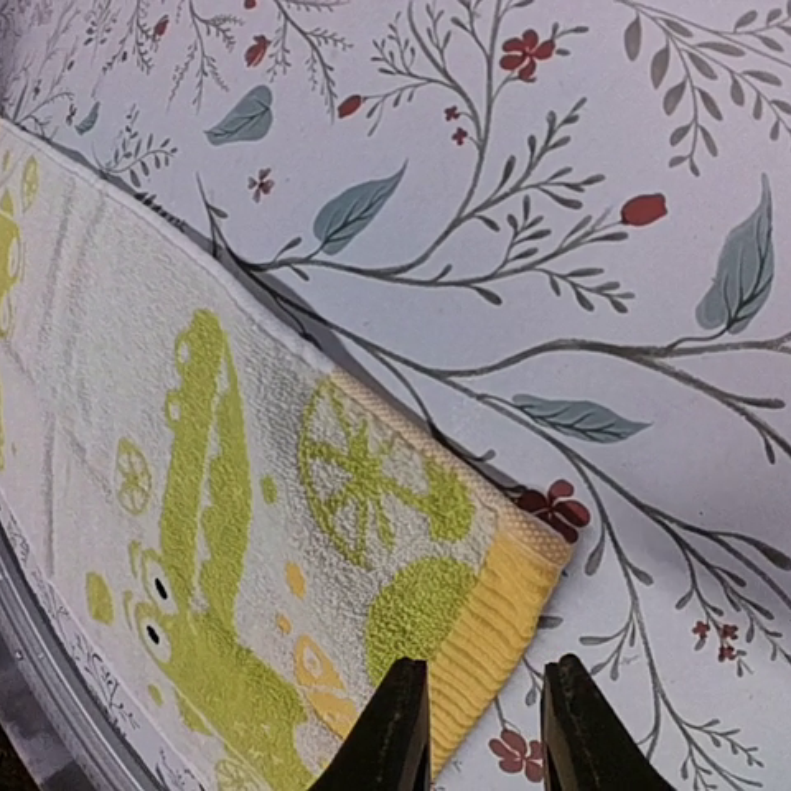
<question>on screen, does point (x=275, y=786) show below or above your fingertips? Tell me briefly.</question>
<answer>In the image, point (x=275, y=786) is below the fingertips.</answer>
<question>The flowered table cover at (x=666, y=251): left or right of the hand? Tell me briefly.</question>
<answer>Easy: right.</answer>
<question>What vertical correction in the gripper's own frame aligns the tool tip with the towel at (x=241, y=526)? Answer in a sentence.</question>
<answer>It's 2.5 cm down.</answer>
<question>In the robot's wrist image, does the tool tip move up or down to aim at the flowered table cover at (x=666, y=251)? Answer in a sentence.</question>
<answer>Move up in the image.</answer>
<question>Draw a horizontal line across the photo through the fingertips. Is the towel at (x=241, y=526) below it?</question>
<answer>No.</answer>
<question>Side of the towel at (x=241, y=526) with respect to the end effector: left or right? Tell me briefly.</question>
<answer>The towel at (x=241, y=526)? left.</answer>
